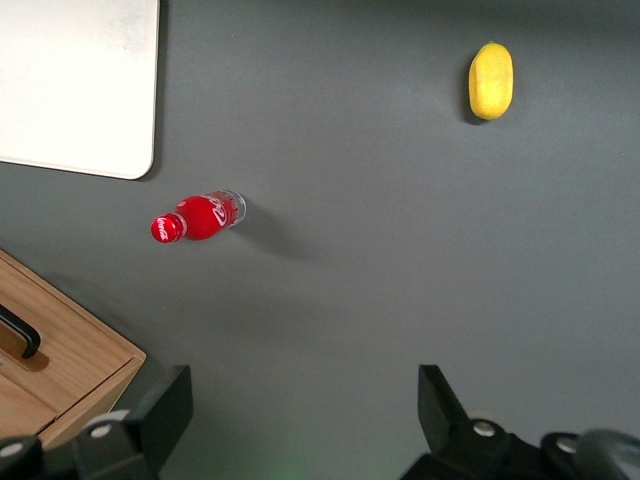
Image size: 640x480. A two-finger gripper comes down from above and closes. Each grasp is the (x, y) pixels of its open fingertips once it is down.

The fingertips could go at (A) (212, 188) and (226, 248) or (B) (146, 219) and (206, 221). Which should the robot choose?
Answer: B

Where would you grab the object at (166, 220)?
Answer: [[176, 199], [194, 244]]

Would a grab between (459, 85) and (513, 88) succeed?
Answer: Yes

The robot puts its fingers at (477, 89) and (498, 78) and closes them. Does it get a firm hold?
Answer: No

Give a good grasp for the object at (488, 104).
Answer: [[459, 83], [515, 84]]

